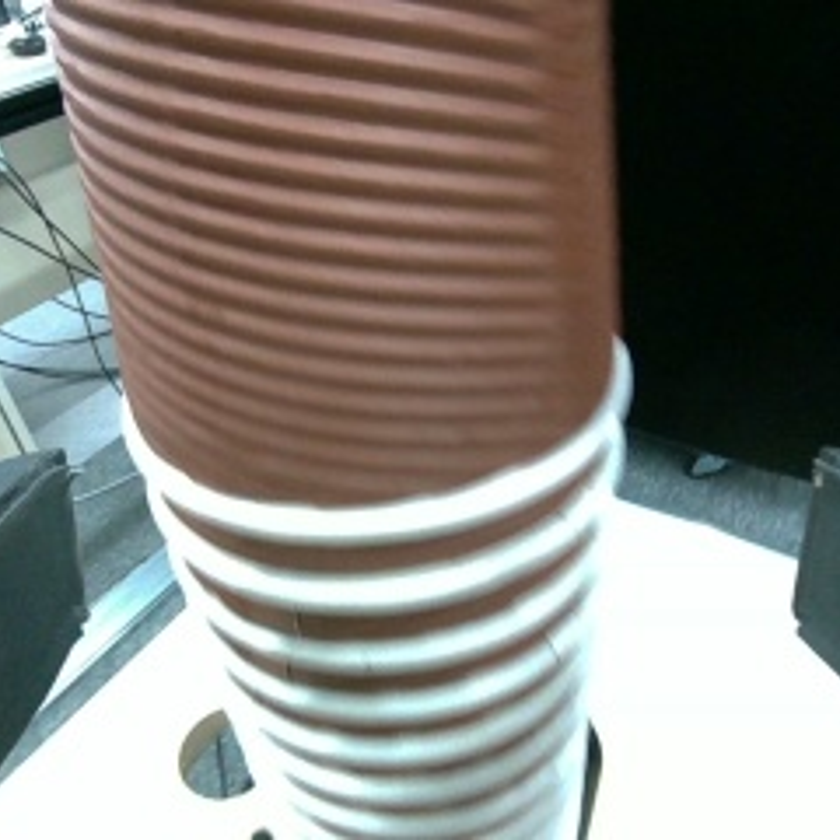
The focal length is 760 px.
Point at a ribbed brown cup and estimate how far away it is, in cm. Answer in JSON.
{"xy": [344, 152], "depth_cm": 8.4}
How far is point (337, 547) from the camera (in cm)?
10.9
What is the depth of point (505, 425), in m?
0.104
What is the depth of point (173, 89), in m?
0.084
